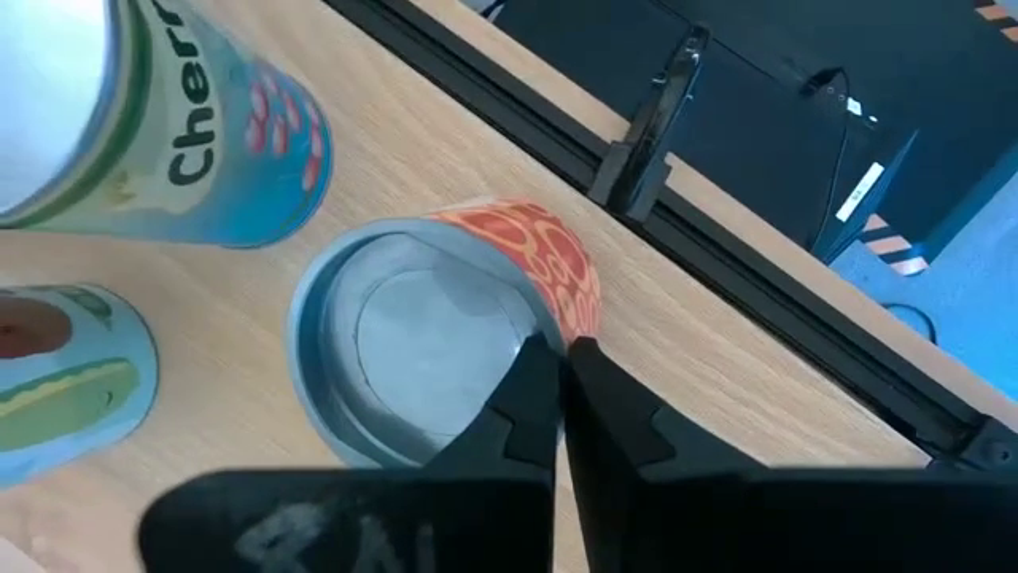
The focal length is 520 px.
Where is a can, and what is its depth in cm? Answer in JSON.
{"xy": [80, 365], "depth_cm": 15.8}
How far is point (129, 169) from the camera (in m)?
0.10
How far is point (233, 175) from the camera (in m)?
0.13
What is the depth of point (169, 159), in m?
0.11
